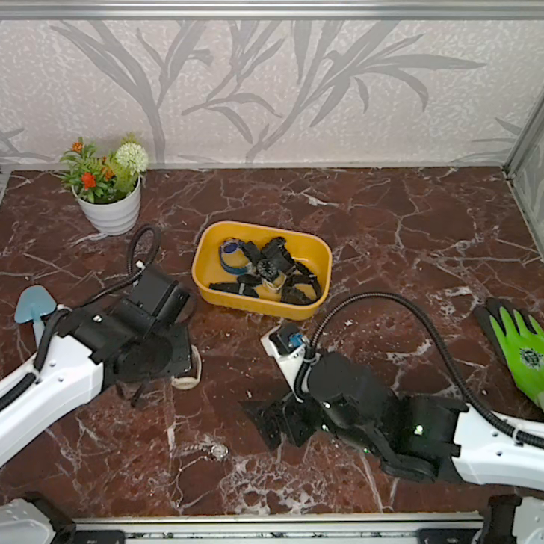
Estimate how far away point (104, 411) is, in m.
0.888
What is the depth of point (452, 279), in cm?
105.3
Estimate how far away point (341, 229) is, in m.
1.131
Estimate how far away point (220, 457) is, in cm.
82.9
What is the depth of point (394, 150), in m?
1.255
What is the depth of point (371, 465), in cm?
83.2
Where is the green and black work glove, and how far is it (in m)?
(530, 356), 0.923 m
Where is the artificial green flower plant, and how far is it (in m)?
(97, 178), 1.004 m
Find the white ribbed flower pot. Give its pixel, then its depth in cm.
(118, 216), 106.4 cm
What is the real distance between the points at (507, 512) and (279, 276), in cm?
50.0
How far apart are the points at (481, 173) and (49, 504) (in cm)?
106.0
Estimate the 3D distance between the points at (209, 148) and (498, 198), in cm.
63.5
